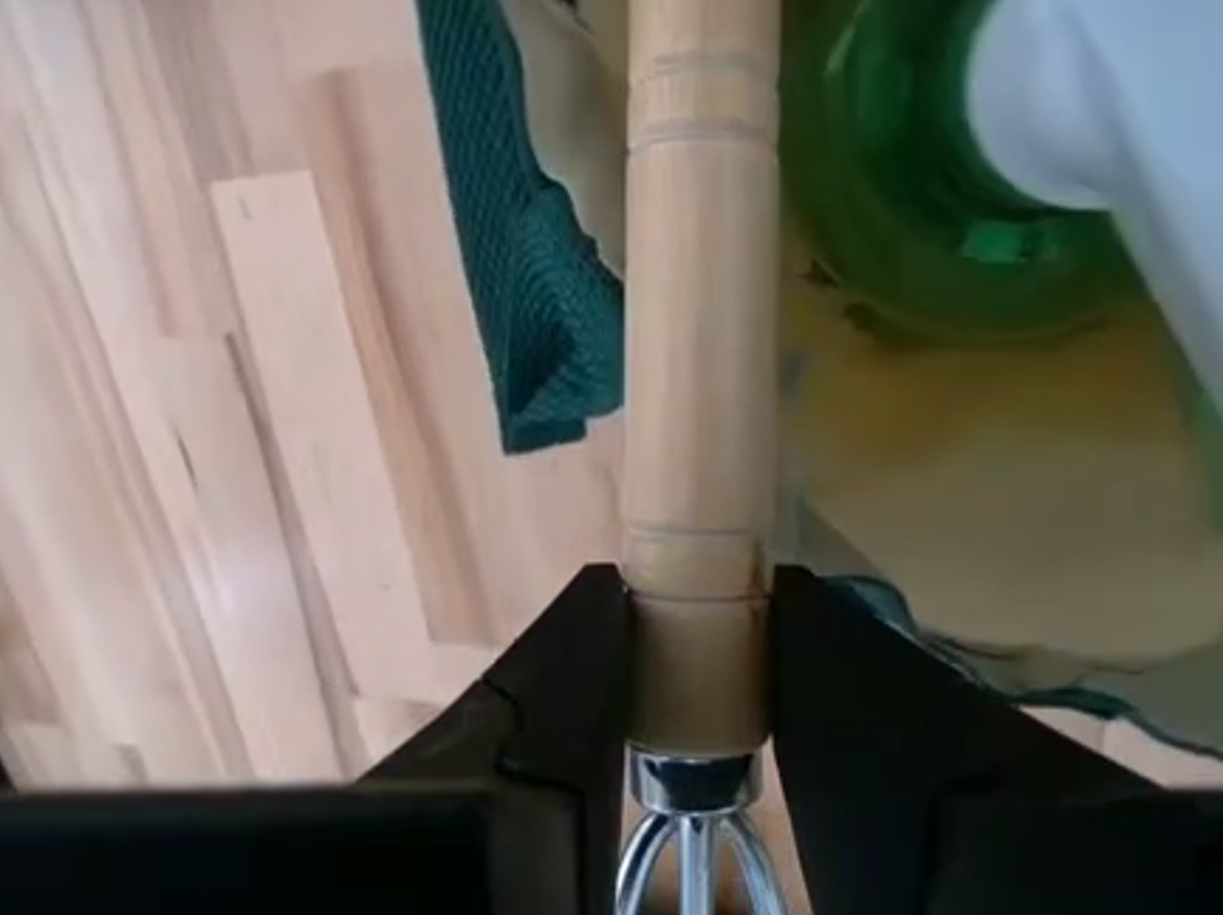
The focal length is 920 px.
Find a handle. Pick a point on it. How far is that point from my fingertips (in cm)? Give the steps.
Where the fingertips would meet: at (700, 617), depth ≈ 11.0 cm
Handle: at (704, 210), depth ≈ 9.7 cm
Ahead = object depth - fingertip depth = 9.7 - 11.0 = -1.3 cm
Right of the fingertips ≈ -0.1 cm
Down from the fingertips ≈ -4.5 cm
Straight-line distance = √(ahead² + right² + down²) = √((-1.3)² + (-0.1)² + (-4.5)²) = 4.7 cm
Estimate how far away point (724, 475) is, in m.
0.098
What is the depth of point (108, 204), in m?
0.318
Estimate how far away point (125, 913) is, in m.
0.036
